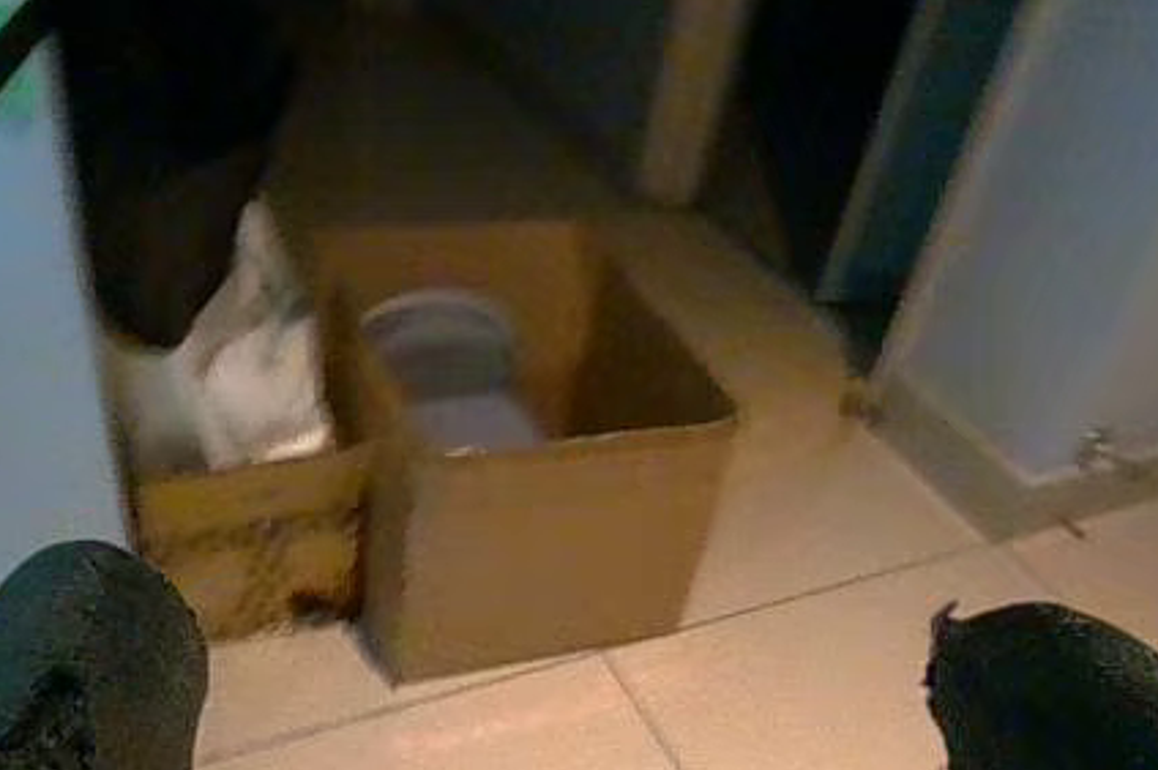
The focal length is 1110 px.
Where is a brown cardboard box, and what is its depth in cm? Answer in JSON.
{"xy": [553, 550], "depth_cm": 97.7}
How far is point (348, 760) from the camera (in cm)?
97.4
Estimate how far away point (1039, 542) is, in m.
1.26
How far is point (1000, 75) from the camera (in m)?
1.15
